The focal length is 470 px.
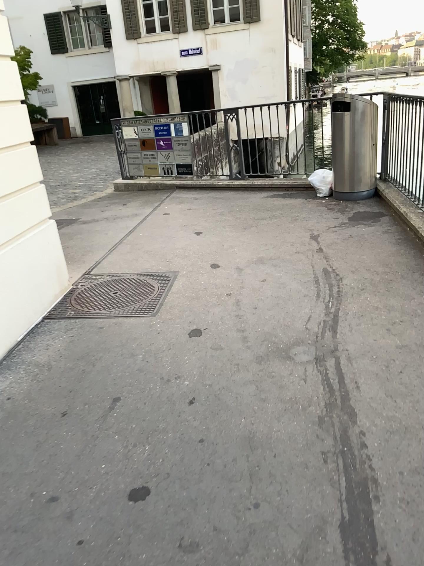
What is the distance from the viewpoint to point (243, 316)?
3025 millimetres

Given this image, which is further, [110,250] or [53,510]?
[110,250]

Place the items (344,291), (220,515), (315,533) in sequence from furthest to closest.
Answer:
1. (344,291)
2. (220,515)
3. (315,533)

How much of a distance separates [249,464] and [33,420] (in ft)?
3.49

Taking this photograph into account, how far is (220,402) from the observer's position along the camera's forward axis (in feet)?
7.31

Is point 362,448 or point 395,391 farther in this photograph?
point 395,391

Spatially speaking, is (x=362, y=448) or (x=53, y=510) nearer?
(x=53, y=510)

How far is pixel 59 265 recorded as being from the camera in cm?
359

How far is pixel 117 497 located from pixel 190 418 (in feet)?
1.64

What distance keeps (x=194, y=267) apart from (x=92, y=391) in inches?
68.6

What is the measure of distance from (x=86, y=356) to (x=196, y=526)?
1384 mm

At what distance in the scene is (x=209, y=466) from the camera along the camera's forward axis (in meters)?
1.86

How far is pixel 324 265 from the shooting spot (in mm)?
3680

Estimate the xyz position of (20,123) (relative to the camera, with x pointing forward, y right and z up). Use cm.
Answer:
(315, -129, 106)

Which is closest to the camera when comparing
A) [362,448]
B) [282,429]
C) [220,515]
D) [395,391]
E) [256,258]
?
[220,515]

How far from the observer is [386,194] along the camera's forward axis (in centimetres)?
492

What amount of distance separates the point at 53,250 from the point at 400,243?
2.83 m

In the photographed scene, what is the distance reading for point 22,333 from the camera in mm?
3047

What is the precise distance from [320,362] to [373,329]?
0.46 meters

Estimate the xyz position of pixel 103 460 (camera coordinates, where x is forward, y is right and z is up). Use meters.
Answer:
(1.94, -0.45, -0.74)

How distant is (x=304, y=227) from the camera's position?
4695mm

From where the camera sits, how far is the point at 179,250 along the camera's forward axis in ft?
14.5

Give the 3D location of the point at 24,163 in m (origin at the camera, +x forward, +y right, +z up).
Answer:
(3.18, -1.27, 0.79)
